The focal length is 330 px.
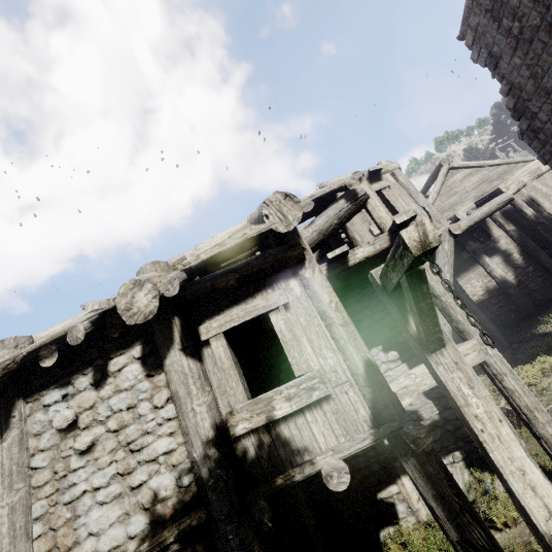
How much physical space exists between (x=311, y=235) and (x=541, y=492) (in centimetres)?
559

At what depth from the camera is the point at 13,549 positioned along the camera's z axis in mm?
3884

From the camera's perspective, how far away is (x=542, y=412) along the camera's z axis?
6.04m

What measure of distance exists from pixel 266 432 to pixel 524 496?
2.57 meters

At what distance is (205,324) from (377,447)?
19.3 feet

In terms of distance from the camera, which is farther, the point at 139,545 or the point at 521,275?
the point at 521,275

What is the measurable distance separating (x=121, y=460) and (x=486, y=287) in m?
17.6

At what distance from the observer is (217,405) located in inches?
173

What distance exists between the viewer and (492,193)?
16240 mm

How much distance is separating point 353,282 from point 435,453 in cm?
556

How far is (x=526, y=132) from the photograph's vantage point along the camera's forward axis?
1205cm

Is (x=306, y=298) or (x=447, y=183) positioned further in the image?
(x=447, y=183)

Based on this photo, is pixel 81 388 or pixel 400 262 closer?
pixel 400 262

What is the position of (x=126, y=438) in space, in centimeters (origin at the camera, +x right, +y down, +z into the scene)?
(-198, 213, 431)

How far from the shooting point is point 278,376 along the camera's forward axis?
895 centimetres

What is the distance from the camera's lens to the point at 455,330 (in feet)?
22.5

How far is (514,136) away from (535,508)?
61609 mm

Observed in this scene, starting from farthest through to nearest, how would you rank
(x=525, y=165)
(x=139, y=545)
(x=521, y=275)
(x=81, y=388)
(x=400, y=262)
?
(x=525, y=165), (x=521, y=275), (x=81, y=388), (x=139, y=545), (x=400, y=262)

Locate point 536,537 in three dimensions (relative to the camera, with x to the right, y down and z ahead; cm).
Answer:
(210, 211, 284)

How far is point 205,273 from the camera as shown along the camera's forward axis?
994 centimetres

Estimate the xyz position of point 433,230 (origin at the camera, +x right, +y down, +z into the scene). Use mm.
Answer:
(994, -296, 2139)

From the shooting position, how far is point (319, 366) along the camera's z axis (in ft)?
14.5

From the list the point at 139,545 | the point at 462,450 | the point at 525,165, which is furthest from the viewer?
the point at 525,165
